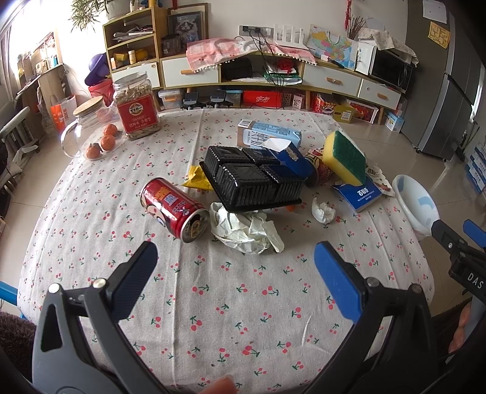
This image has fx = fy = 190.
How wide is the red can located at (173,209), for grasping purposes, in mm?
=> 47 mm.
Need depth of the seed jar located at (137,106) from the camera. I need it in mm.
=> 343 mm.
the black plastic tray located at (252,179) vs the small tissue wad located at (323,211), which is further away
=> The small tissue wad.
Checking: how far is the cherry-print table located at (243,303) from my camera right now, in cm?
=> 18.1 cm.
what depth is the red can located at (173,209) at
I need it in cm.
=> 20.2 cm.
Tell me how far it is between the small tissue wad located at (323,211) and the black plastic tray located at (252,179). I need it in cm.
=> 12.5 cm.
